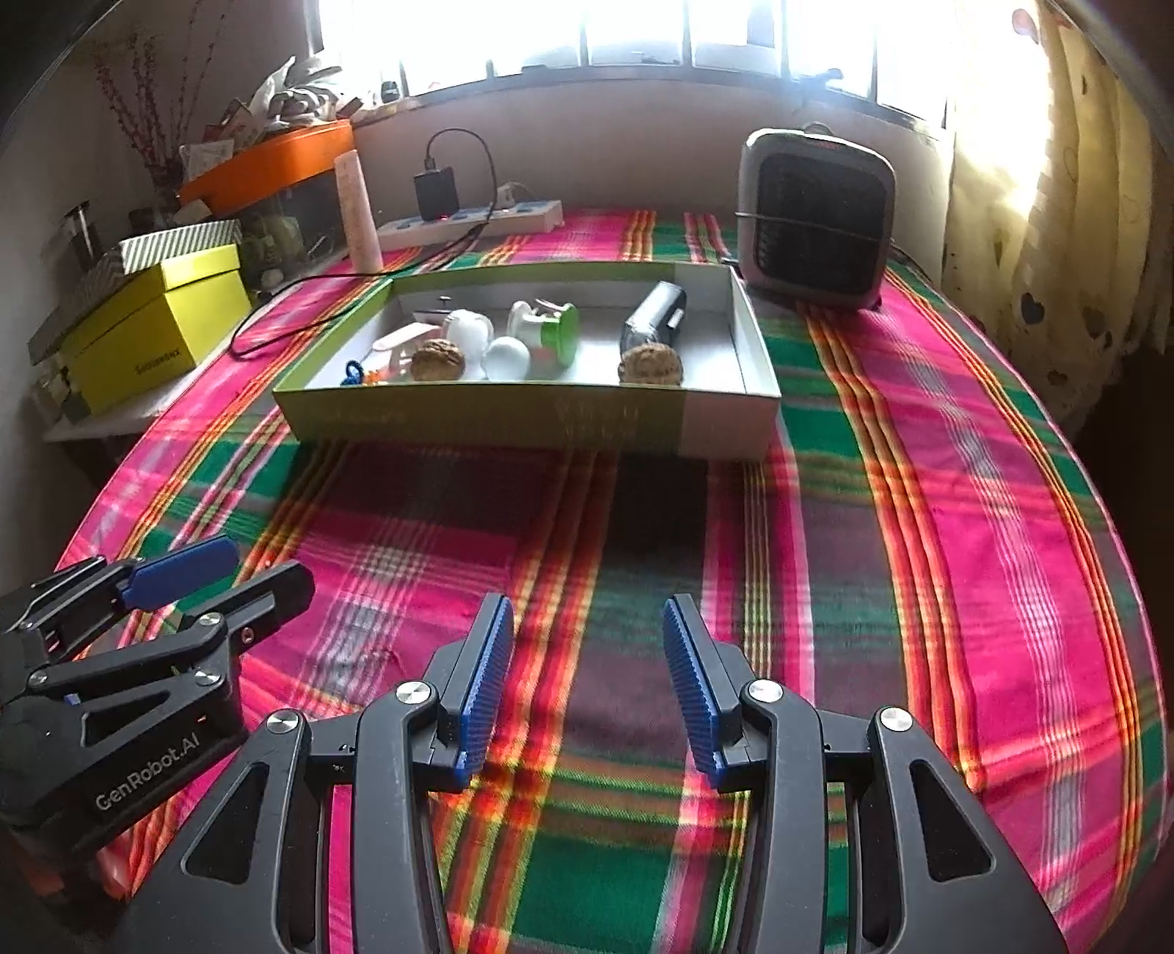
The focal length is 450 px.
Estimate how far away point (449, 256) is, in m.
0.42
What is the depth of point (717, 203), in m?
0.52
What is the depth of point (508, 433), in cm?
19.4
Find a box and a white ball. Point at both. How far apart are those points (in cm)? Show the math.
Box: pixel (723, 412), depth ≈ 16.6 cm
White ball: pixel (507, 359), depth ≈ 21.6 cm
Difference across the image ≈ 9.8 cm
Depth difference = 21.6 − 16.6 = 5.0 cm
Total distance = √(difference across the image² + depth difference²) = √(9.8² + 5.0²) = 11.0 cm
